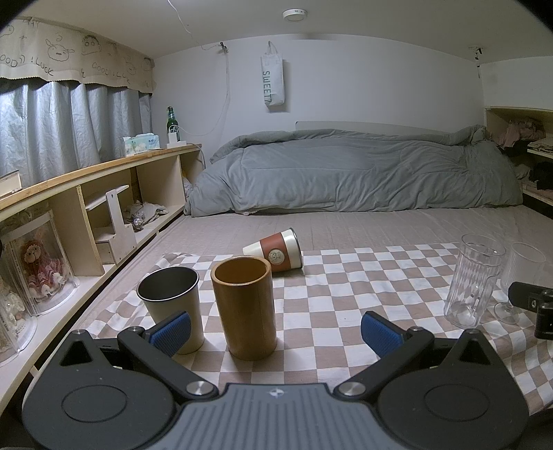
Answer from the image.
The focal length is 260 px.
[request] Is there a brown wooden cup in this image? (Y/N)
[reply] Y
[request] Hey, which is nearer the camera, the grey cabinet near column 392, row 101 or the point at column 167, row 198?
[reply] Grey cabinet not visible
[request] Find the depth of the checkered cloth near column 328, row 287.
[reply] 44.9 cm
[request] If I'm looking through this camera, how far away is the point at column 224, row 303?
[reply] 27.7 cm
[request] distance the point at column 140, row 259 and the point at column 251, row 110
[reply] 104.8 cm
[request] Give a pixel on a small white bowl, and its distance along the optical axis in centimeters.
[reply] Not visible
